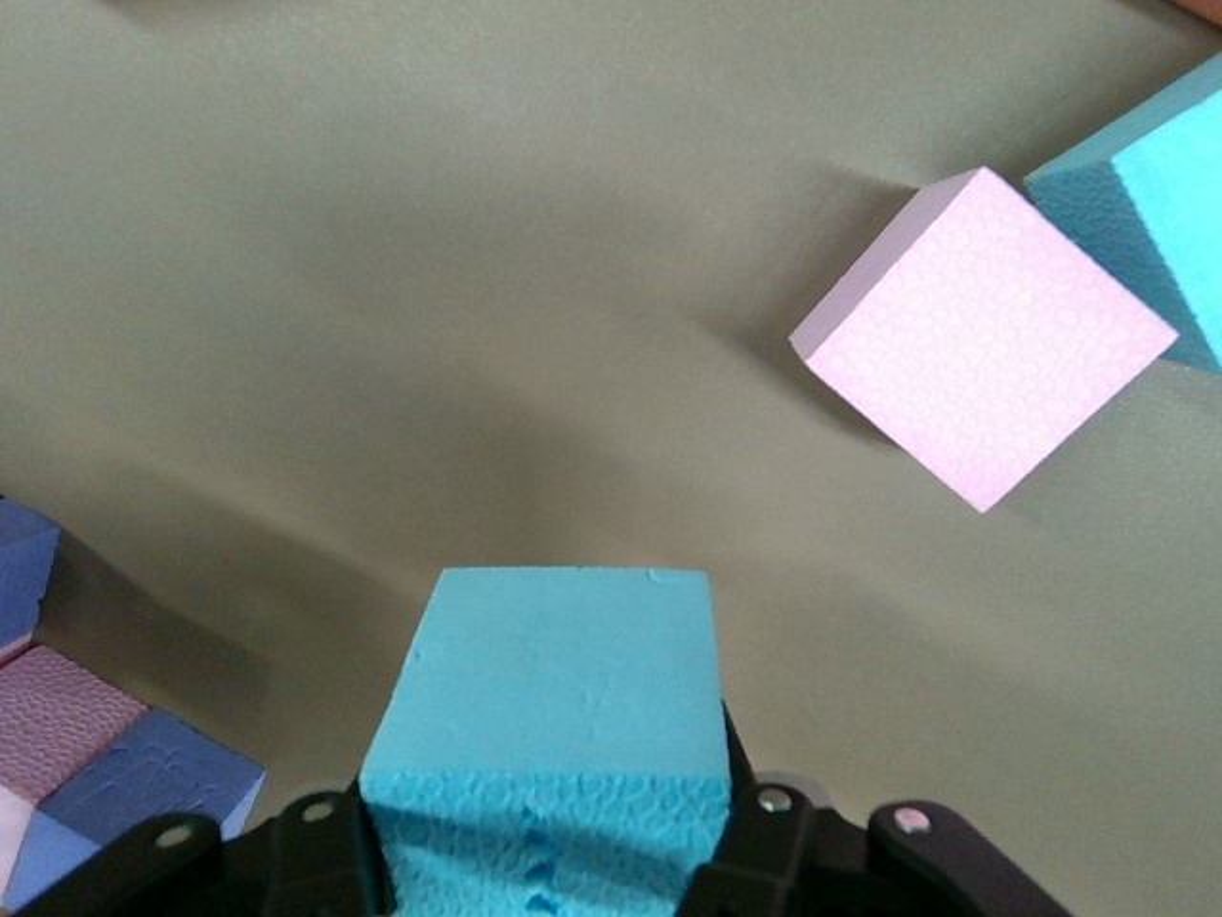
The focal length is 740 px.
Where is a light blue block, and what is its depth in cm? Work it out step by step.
Pixel: (545, 774)
Edges: (373, 742), (726, 742)
Apparent size = 726 − 373 = 353 px
Physical size ≈ 5.7 cm
Depth = focal length × physical size ÷ apparent size = 740 × 5.7 ÷ 353 = 11.9 cm
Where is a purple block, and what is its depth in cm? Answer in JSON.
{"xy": [163, 768], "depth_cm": 31.0}
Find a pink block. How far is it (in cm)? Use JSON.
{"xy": [974, 333], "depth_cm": 17.4}
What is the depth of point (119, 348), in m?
0.283
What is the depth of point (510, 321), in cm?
25.4
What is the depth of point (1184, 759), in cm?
25.8
